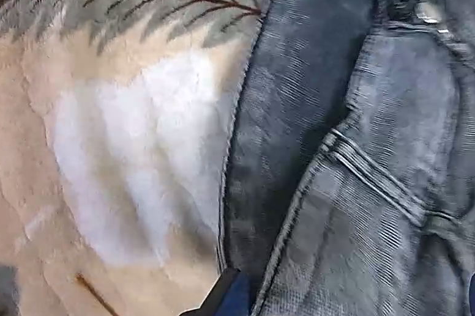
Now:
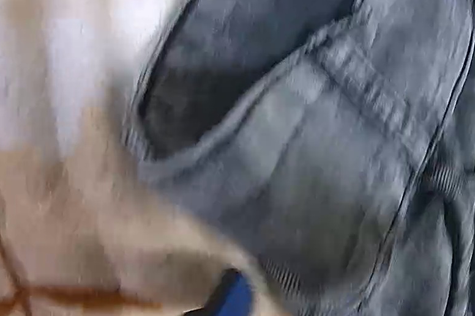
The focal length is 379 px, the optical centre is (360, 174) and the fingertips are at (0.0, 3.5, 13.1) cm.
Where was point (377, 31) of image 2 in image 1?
[370, 124]
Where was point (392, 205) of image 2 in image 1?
[402, 256]
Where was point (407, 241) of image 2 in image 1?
[418, 279]
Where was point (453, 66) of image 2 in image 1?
[438, 130]
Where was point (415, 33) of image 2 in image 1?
[400, 116]
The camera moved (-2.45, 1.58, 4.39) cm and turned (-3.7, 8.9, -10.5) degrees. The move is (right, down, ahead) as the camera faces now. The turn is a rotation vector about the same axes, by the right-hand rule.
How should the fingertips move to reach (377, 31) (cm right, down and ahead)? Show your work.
In image 1: (370, 124)
Lens distortion: too large to triangulate
Depth ≈ 12.6 cm
Right of the camera ≈ 0.6 cm
Down from the camera ≈ -5.0 cm
Offset = (right, down, depth) - fingertips = (0.6, -5.0, 12.6) - (0.0, 3.5, 13.1) = (0.6, -8.5, -0.5) cm
Would closing now pinch that exact spot? no
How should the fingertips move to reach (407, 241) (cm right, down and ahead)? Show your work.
In image 1: (418, 279)
Lens distortion: small
Corrected for the turn = (418, 279) rotated by (3.7, -8.9, 10.5) degrees = (341, 256)
Disparity in x = 341 - 407 = -66 px
Pixels from centre = 341 - 360 = -19 px
Depth = (focal length * move right - pixels from centre * move ahead) / disparity = (379 * (-2.45) - (-19) * 4.39) / (-66) = (-928.55 - (-83.41)) / (-66) = -845.14 / (-66) = 12.8 cm
Right of the camera = (x - centre x) * depth / focal length = (407 - 360) * 12.8 / 379 = 1.6 cm
Down from the camera = (y - centre y) * depth / focal length = (241 - 174) * 12.8 / 379 = 2.3 cm
Offset = (right, down, depth) - fingertips = (1.6, 2.3, 12.8) - (0.0, 3.5, 13.1) = (1.6, -1.2, -0.3) cm
Would closing now pinch that exact spot? maybe
